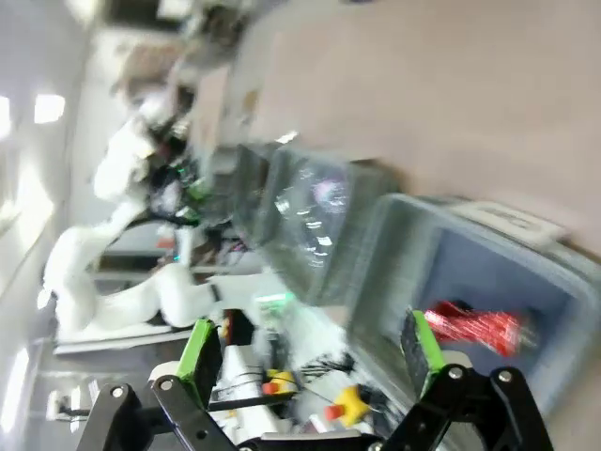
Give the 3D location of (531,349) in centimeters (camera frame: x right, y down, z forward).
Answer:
(24.2, 12.3, 28.6)

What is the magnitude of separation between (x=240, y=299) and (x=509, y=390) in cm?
104.9

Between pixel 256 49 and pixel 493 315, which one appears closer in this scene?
pixel 493 315

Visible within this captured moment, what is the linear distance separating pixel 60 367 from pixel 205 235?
2.402m

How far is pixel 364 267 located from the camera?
423 millimetres

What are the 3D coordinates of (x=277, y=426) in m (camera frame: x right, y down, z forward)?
(-0.076, 0.623, 0.970)

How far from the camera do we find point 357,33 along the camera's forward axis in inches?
23.20

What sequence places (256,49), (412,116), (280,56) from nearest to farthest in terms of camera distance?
(412,116) < (280,56) < (256,49)

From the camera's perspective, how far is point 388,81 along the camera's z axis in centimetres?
51.5

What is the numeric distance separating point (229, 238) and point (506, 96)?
259.9cm

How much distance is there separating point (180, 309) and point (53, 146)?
4605 millimetres

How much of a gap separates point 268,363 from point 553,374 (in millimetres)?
1039

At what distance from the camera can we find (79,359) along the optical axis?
309.4 cm

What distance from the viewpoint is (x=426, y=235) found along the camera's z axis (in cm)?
42.5

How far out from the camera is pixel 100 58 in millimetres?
4386

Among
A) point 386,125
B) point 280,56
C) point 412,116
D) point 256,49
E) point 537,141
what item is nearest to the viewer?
point 537,141

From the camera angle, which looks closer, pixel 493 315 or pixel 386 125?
pixel 493 315

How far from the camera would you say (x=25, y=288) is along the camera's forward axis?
3.048 meters

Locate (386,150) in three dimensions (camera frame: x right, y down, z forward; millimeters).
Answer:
(137, -131, 523)

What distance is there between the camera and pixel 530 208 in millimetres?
308

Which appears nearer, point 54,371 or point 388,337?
point 388,337

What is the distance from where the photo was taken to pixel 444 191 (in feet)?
1.382

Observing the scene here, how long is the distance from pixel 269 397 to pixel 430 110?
2.487 feet
